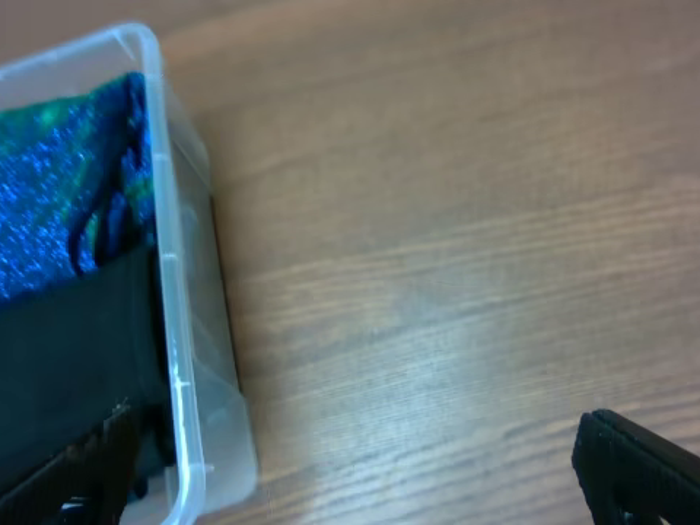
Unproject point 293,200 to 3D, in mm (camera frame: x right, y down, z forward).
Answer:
(-53, -59, 454)

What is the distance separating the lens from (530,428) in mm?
333

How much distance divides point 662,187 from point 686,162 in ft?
0.107

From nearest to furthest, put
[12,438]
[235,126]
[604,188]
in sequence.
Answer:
[12,438]
[604,188]
[235,126]

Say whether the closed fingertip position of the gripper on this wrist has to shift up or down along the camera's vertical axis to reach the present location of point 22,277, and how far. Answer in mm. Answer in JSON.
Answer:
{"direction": "up", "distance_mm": 24}

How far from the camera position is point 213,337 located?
353 millimetres

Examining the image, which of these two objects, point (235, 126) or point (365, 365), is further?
point (235, 126)

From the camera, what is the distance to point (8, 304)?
1.010 feet

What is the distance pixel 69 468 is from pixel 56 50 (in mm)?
435

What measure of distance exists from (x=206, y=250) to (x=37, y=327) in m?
0.145

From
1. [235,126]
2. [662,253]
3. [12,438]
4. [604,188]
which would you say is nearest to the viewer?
[12,438]

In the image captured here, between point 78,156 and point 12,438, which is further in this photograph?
point 78,156

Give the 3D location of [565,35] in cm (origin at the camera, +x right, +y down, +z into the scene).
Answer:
(21.8, -23.0, 47.3)

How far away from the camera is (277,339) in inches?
15.68

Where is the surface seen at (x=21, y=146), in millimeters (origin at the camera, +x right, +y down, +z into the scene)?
(-238, -84, 342)

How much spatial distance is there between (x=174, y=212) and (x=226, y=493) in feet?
0.624

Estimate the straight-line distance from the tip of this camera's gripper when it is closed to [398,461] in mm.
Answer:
271

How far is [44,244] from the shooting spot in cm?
31.0

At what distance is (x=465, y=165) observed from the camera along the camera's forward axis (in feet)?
1.420

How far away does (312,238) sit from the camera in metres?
0.432

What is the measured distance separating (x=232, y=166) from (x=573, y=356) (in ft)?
1.178

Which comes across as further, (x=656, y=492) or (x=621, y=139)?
(x=621, y=139)

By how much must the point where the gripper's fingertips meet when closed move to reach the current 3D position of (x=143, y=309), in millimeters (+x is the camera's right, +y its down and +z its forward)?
(-122, -7, 183)

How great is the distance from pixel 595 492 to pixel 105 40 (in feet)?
1.497

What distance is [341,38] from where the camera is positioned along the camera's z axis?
0.533m

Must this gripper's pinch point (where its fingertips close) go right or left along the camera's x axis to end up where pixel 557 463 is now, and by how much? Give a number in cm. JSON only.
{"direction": "right", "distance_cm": 14.1}

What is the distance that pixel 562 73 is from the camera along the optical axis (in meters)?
0.455
